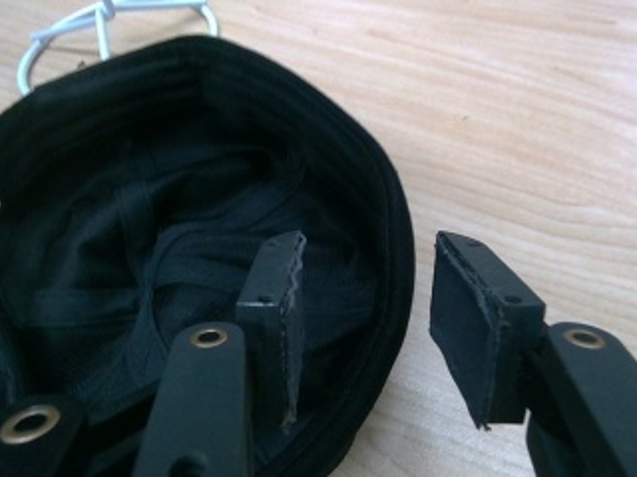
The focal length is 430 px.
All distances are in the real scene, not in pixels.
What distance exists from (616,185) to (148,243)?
8.22 inches

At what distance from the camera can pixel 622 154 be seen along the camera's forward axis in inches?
7.87

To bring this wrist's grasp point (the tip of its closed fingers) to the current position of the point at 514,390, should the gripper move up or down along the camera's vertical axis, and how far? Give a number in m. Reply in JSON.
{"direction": "down", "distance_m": 0.018}

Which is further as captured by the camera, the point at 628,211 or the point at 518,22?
the point at 518,22

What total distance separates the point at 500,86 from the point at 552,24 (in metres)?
0.070

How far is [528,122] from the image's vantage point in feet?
0.716

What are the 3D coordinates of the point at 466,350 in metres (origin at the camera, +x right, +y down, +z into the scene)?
(0.029, 0.022, 0.084)

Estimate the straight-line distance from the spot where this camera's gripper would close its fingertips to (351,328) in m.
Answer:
0.039

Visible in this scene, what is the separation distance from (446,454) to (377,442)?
23mm

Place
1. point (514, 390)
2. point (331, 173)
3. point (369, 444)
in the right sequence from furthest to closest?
point (331, 173), point (369, 444), point (514, 390)

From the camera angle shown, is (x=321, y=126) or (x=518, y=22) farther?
(x=518, y=22)

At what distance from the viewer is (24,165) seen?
18.1 cm

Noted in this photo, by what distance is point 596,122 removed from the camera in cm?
21.3

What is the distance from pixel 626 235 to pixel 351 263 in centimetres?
11.7

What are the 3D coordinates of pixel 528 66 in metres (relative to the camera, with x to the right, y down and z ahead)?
(0.120, -0.098, 0.242)

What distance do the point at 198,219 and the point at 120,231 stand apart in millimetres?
32

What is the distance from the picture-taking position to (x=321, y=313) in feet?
0.499

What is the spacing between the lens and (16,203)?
0.184 meters

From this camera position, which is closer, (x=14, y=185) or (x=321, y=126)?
(x=321, y=126)

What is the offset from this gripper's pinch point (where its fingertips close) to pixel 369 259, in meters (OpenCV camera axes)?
(0.007, -0.001, 0.051)

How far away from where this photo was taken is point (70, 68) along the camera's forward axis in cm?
29.2

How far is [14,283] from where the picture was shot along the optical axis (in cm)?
17.6

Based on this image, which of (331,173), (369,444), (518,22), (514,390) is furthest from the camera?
(518,22)

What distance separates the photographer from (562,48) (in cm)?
24.8

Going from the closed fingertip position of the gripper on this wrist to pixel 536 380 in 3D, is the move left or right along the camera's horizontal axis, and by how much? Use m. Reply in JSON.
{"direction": "right", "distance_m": 0.022}

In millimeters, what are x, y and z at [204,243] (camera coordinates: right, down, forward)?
(-47, 2, 180)

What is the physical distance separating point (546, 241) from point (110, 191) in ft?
0.619
